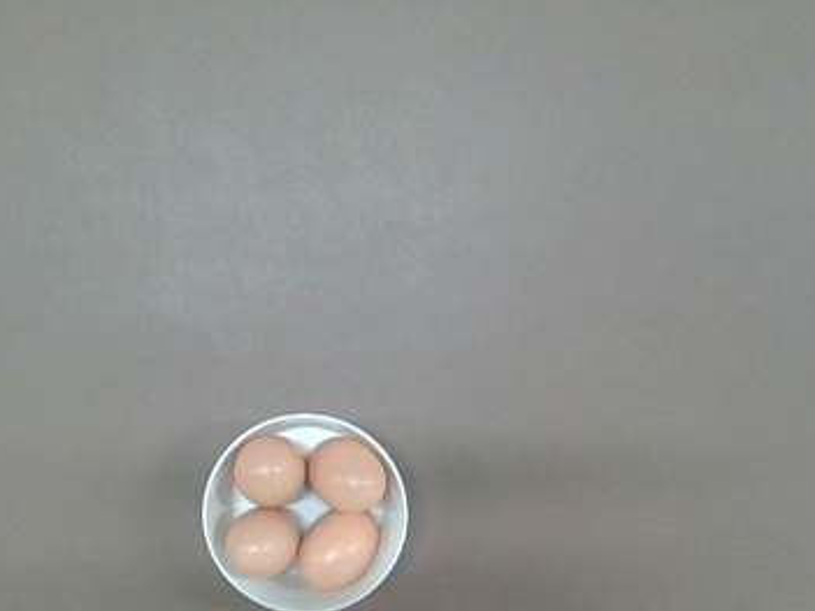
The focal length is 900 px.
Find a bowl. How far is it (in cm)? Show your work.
Position in the image: (284, 593)
Endpoints: (203, 514), (407, 514)
Size in pixels = 407 − 203 = 204 px
Real size ≈ 12.1 cm
Depth = focal length × real size / size in pixels = 900 × 12.1 / 204 = 53.4 cm
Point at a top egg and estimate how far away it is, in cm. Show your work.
Position in the image: (270, 472)
Endpoints: (233, 470), (305, 470)
Size in pixels = 305 − 233 = 72 px
Real size ≈ 4.1 cm
Depth = focal length × real size / size in pixels = 900 × 4.1 / 72 = 51.2 cm
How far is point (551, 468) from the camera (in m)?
0.57
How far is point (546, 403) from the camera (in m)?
0.56
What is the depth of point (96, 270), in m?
0.55
